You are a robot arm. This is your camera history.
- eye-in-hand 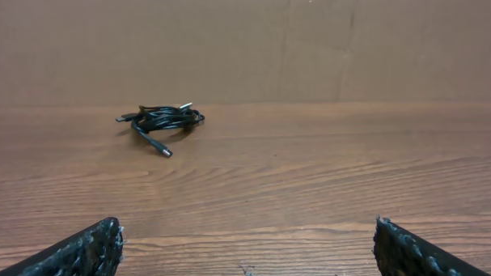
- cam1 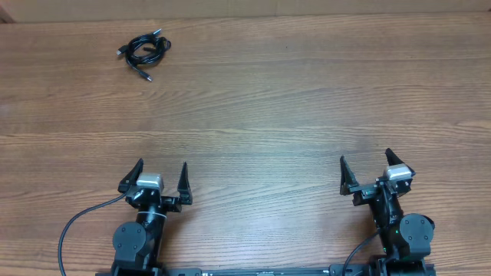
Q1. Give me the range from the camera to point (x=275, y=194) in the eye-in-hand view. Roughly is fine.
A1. 35 cm

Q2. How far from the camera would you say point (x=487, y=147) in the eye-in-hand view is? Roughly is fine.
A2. 46 cm

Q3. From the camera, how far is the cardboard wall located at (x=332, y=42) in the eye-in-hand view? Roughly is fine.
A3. 57 cm

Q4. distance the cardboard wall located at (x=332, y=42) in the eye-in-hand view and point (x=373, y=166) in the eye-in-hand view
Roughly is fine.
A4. 30 cm

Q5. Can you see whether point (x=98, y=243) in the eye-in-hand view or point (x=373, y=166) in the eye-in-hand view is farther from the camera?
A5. Point (x=373, y=166) in the eye-in-hand view

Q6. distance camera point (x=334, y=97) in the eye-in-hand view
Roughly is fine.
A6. 63 cm

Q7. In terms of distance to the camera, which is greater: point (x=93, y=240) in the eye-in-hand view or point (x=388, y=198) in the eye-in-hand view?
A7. Point (x=388, y=198) in the eye-in-hand view

